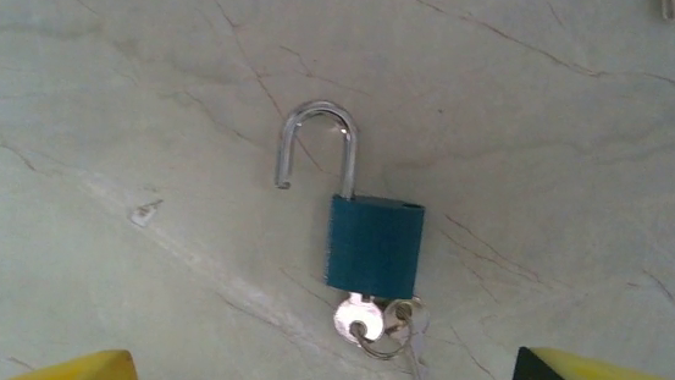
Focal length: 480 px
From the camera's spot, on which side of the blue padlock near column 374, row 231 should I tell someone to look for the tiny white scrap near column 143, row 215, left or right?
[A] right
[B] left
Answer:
[B] left
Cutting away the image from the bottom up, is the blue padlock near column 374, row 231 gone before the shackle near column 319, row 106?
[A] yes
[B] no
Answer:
[A] yes
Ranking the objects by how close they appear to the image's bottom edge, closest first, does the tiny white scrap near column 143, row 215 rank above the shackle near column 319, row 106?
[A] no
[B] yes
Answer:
[B] yes
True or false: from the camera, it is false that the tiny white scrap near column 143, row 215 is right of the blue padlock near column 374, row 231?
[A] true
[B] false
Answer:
[A] true
